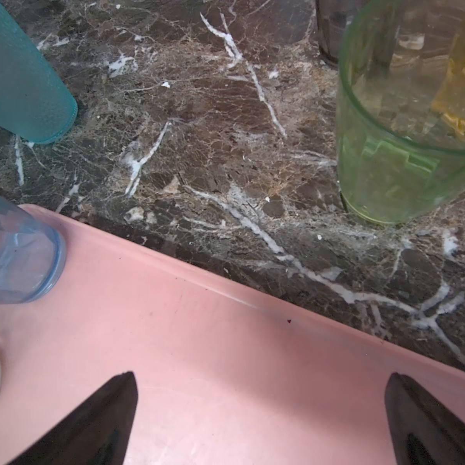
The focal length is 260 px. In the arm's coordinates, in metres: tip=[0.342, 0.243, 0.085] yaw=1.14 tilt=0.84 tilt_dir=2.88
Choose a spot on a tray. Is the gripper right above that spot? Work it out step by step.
Tray: at (263, 381)
Going straight down, the gripper lands at: (276, 371)
Error right in the image ≈ -0.007 m
Error up in the image ≈ -0.006 m
Image right, in the arm's axes = (cos(yaw), sin(yaw)) = (cos(1.14), sin(1.14)) = (0.418, 0.909)
Image up, in the arm's axes = (-sin(yaw), cos(yaw)) = (-0.909, 0.418)
Move = error right · image right + error up · image up = -0.007 · (0.418, 0.909) + (-0.006) · (-0.909, 0.418) = (0.003, -0.009) m
Goal = tip + move = (0.342, 0.243) + (0.003, -0.009) = (0.345, 0.234) m
Length of the move = √(0.003² + (-0.009)²) = 0.009 m
Lined up (within 0.02 m)? 0.009 < 0.02, so yes
